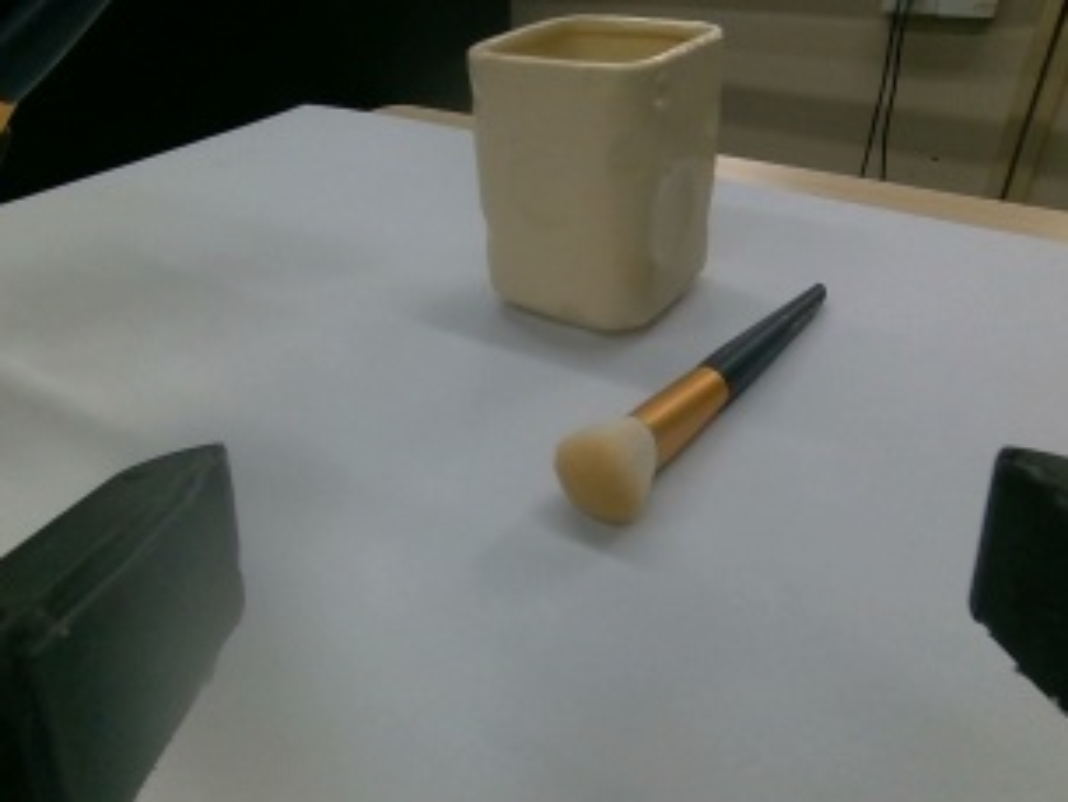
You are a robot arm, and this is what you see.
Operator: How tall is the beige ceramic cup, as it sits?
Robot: 10.7cm.
